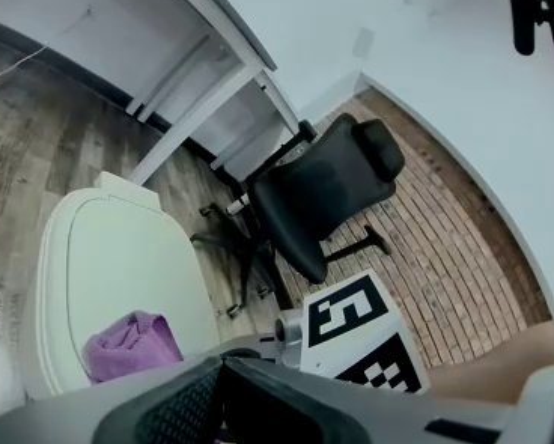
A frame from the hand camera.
### Can you tell how far the black swivel chair at 333,179 is from the camera?
I'd say 124.3 cm.

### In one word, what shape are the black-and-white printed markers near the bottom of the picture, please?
Square

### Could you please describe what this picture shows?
A tilted view of a room shows a purple cloth resting on a pale, smooth seat-like surface, with a black office chair beside a white table and part of a gripper with black-and-white markers in the foreground.

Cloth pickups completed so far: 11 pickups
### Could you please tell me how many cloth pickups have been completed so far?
11 pickups

